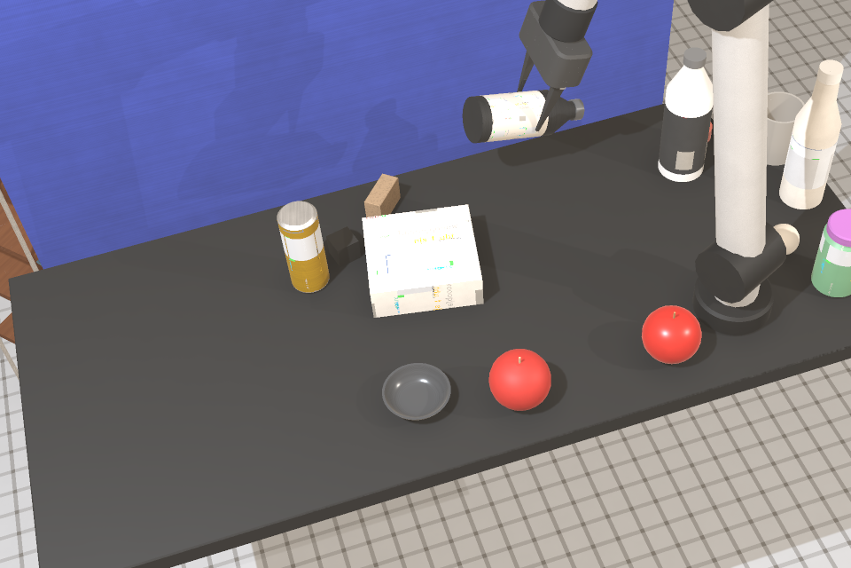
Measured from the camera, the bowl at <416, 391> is 1.53 m away.
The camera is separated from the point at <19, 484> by 2.53 m.
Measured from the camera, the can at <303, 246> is 1.58 m away.
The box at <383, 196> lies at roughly 1.70 m from the camera.
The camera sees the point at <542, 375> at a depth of 1.46 m.
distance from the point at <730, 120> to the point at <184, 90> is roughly 0.94 m
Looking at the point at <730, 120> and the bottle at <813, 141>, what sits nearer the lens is the point at <730, 120>.
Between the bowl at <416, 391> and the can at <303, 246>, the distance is 0.24 m.
